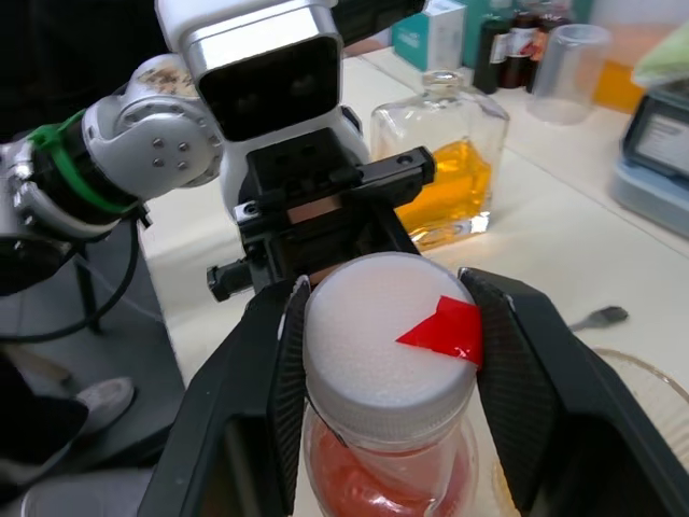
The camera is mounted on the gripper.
The cap at (x=387, y=345) sits 8.3 centimetres from the camera.
The surface at (x=295, y=324) sits 8.4 centimetres from the camera.
The surface at (x=103, y=411) sits 107.7 centimetres from the camera.
The surface at (x=392, y=339) sits 8.3 centimetres from the camera.
The surface at (x=332, y=25) sits 10.6 centimetres from the camera.
The surface at (x=237, y=152) sits 14.4 centimetres from the camera.
The depth of the surface at (x=435, y=229) is 35.6 centimetres.
The distance between the lens and the surface at (x=132, y=196) is 22.2 centimetres.
